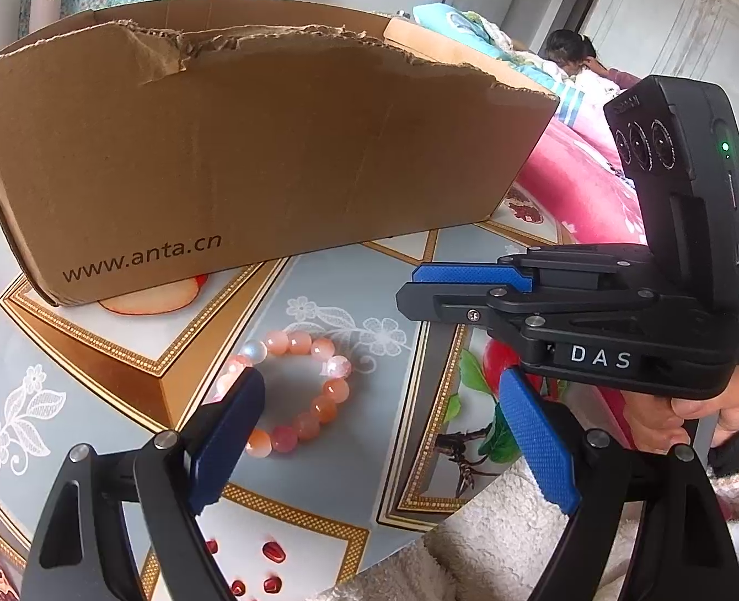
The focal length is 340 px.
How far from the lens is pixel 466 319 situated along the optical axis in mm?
138

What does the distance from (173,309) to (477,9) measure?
3.146 m

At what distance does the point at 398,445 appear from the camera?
124 mm

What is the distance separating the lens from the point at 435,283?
0.486 ft

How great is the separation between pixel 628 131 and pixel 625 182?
19.03 inches

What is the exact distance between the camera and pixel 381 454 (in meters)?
0.120

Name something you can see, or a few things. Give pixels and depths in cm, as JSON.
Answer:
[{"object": "pink blanket", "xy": [573, 197], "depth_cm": 33.9}, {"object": "person", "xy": [573, 49], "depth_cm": 99.4}, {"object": "white fleece sleeve", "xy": [463, 566], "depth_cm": 13.2}, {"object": "torn cardboard box", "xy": [248, 152], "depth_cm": 11.0}]

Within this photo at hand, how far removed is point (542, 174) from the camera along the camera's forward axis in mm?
362

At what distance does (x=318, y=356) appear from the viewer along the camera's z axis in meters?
0.138

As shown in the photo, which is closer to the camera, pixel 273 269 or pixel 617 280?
pixel 617 280

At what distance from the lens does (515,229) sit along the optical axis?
25.7 cm

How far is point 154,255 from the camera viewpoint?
12.1cm

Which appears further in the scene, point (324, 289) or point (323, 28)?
point (324, 289)

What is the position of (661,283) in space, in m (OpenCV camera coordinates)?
(0.121, -0.005, 0.102)

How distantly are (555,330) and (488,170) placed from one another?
140 millimetres

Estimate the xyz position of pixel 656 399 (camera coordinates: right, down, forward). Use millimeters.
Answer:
(137, 51, 114)

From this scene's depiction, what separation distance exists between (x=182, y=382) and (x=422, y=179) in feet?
0.499

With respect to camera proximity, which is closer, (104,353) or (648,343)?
(648,343)
